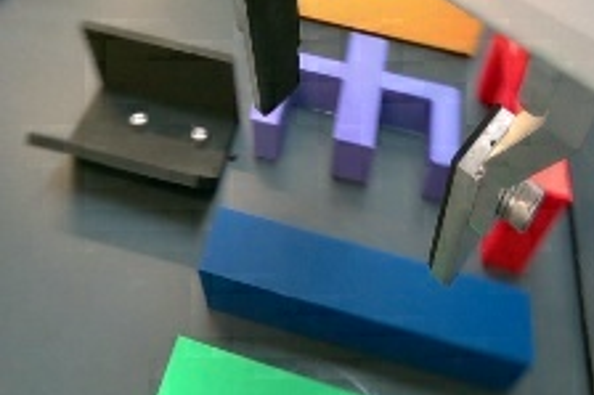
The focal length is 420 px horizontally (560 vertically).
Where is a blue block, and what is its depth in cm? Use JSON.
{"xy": [475, 330], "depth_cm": 24.0}
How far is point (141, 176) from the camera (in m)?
0.315
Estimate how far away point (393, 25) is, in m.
0.400
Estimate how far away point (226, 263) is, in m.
0.246
